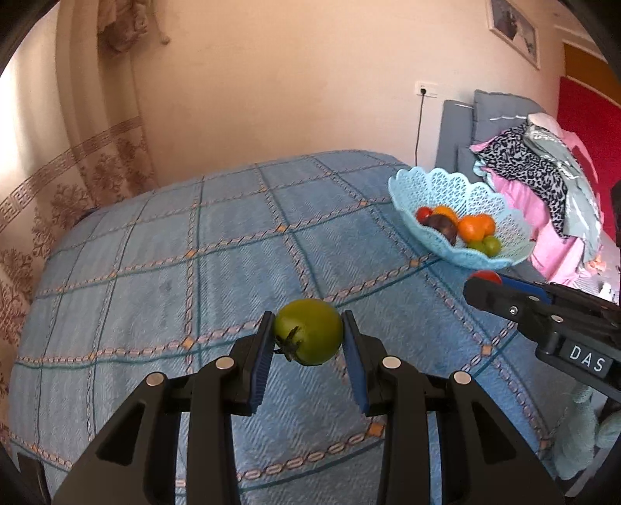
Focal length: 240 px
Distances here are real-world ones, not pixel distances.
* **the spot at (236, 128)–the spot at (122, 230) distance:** 84.5 cm
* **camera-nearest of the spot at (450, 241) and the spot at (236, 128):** The spot at (450, 241)
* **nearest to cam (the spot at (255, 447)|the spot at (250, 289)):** The spot at (255, 447)
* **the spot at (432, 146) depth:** 131.4 cm
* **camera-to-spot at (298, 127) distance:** 104.9 cm
